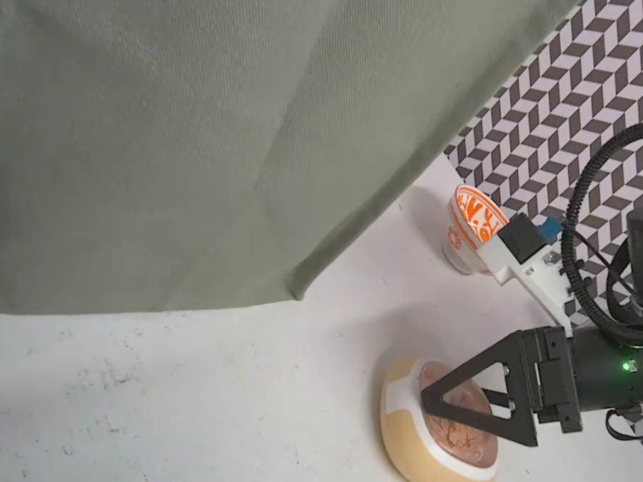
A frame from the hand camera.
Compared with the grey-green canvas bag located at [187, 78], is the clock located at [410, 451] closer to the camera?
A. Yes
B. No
B
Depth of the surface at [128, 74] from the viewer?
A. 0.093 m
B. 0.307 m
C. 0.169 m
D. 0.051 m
C
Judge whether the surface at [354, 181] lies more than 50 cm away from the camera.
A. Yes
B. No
B
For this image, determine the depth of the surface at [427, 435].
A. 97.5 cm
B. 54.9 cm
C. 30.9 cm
C
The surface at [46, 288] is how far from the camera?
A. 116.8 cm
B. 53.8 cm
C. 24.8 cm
C
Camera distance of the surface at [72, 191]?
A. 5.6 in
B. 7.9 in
B
